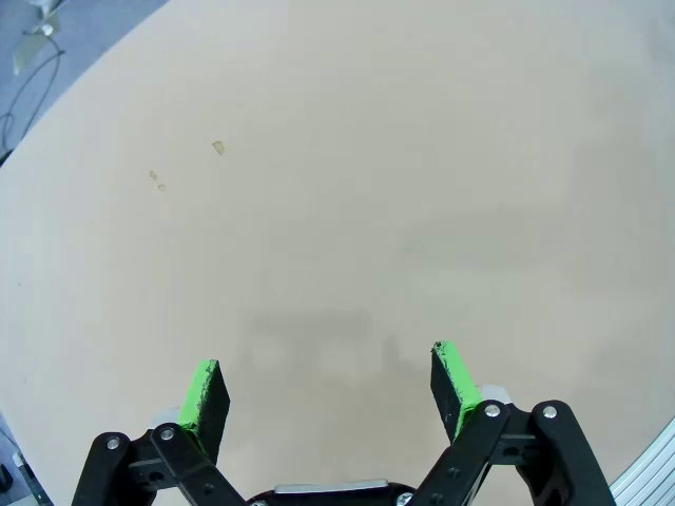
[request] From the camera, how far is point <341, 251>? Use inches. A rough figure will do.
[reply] 10
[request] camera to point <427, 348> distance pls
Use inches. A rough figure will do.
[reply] 9
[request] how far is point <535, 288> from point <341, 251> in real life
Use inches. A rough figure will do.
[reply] 5
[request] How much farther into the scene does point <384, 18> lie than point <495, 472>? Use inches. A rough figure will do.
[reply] 2
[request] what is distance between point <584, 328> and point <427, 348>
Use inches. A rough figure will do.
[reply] 5
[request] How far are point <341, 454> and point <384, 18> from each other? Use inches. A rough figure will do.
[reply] 13
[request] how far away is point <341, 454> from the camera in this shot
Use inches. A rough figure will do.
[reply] 9
